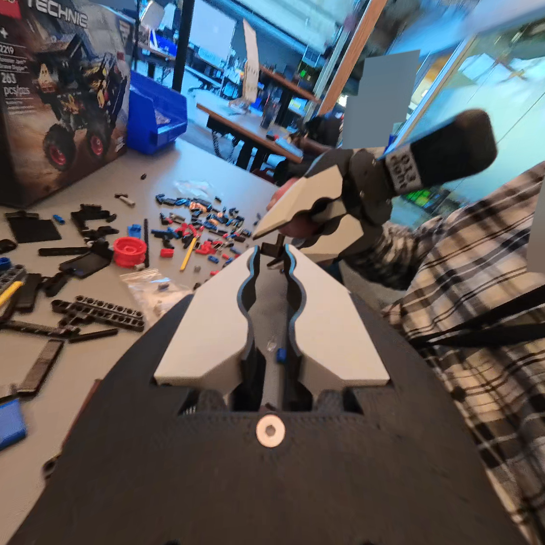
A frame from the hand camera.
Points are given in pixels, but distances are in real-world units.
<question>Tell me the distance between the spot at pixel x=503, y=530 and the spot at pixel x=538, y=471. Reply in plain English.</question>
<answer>Taking depth into account, the spot at pixel x=503, y=530 and the spot at pixel x=538, y=471 are 195 mm apart.</answer>
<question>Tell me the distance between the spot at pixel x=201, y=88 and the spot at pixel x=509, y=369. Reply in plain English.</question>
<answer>Taking depth into account, the spot at pixel x=201, y=88 and the spot at pixel x=509, y=369 are 6546 mm apart.</answer>
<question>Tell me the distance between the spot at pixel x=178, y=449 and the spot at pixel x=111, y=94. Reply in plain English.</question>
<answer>Taking depth into account, the spot at pixel x=178, y=449 and the spot at pixel x=111, y=94 are 465 mm apart.</answer>
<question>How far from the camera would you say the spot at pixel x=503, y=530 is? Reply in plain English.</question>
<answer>The distance between the camera and the spot at pixel x=503, y=530 comes out to 40 mm.</answer>
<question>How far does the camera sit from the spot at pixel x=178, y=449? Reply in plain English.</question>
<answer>The estimated depth of the spot at pixel x=178, y=449 from the camera is 46 mm.</answer>
